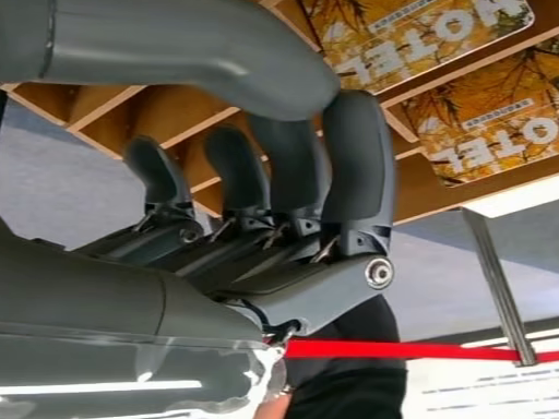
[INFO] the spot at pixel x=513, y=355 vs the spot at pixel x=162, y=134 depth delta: 105 cm
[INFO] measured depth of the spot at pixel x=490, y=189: 18 cm
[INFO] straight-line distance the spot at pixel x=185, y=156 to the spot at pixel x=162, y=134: 2 cm
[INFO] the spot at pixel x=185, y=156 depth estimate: 20 cm
